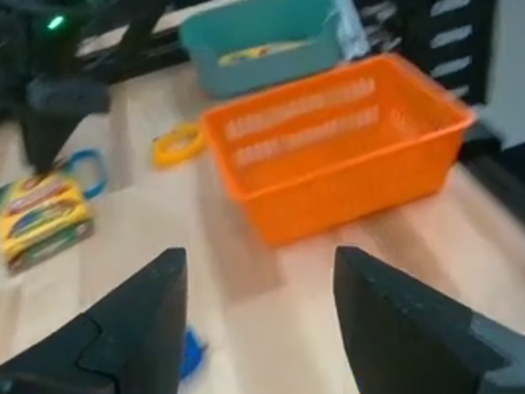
Along the tool's pointing axis, how far past the tip is the orange basket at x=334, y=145?
(A) 18.2 cm
(B) 29.7 cm
(C) 48.4 cm
B
Which side would I find the orange basket on relative to my fingers, left or right?
(A) right
(B) left
A
